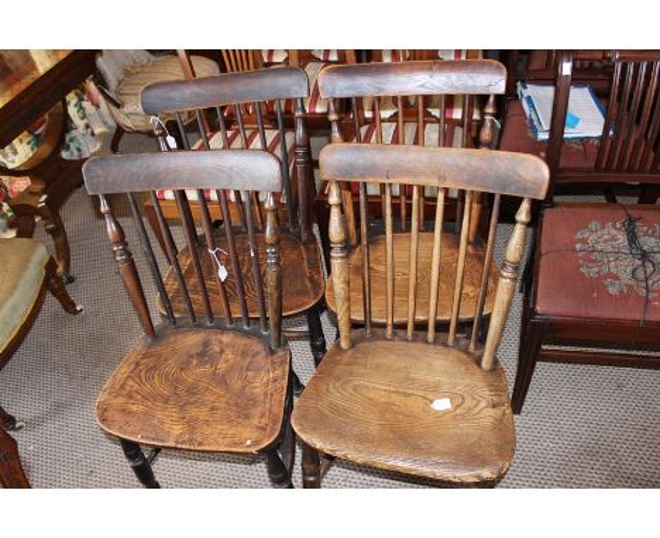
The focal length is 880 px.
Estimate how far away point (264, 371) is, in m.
1.794
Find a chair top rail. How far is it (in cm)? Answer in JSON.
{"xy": [437, 166], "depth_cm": 154.4}
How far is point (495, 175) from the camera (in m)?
1.519
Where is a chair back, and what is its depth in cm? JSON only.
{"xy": [439, 180], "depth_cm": 155.3}
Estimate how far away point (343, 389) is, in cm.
173.9
